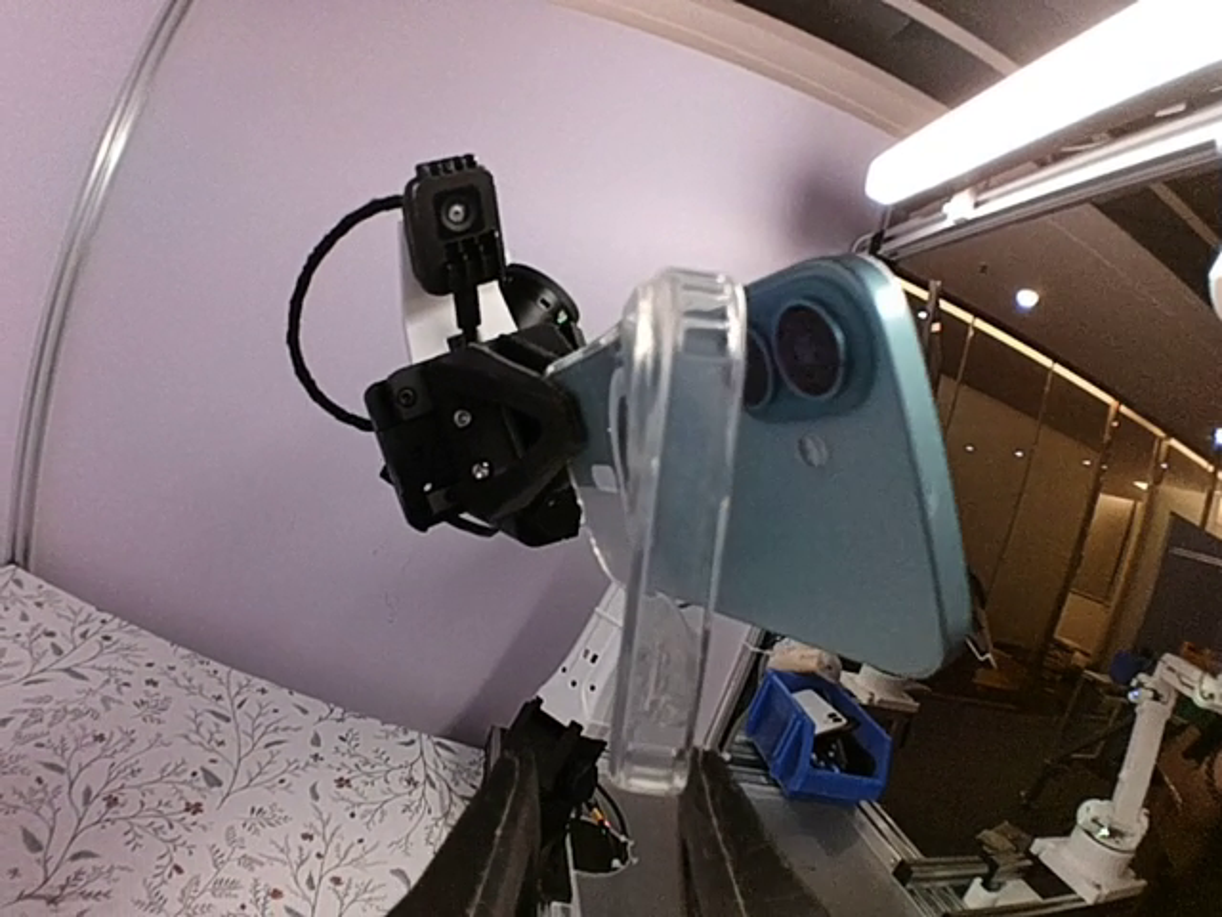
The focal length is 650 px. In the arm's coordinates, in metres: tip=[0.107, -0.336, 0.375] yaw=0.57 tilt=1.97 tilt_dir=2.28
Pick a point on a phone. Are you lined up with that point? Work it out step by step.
Phone: pixel (842, 562)
Going straight down, the gripper lands at: (607, 779)
Gap right in the picture ≈ 0.028 m
Gap up in the picture ≈ 0.010 m
Picture right, in the arm's axes = (cos(yaw), sin(yaw)) = (cos(0.57), sin(0.57)) = (0.842, 0.540)
Picture up, in the arm's axes = (-sin(yaw), cos(yaw)) = (-0.540, 0.842)
Move = gap right * picture right + gap up * picture up = 0.028 * (0.842, 0.540) + 0.010 * (-0.540, 0.842) = (0.018, 0.024) m
Goal = tip + move = (0.107, -0.336) + (0.018, 0.024) = (0.125, -0.312) m
Distance to move = sqrt(0.018^2 + 0.024^2) = 0.030 m
Lined up (within 0.02 m)? 0.030 >= 0.02, so no
